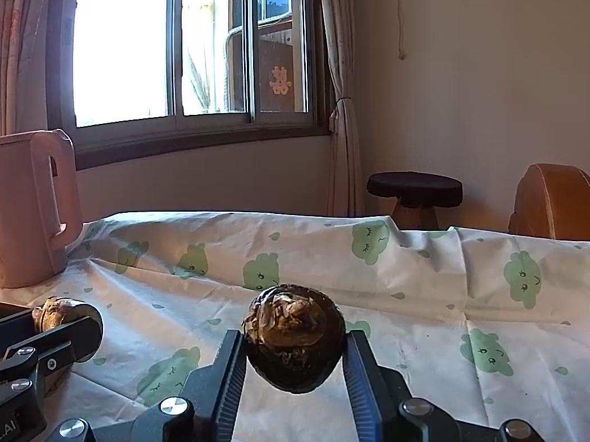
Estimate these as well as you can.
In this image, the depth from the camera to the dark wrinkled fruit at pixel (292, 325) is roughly 11.1 cm.
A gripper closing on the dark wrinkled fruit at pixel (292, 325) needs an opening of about 3.6 cm.
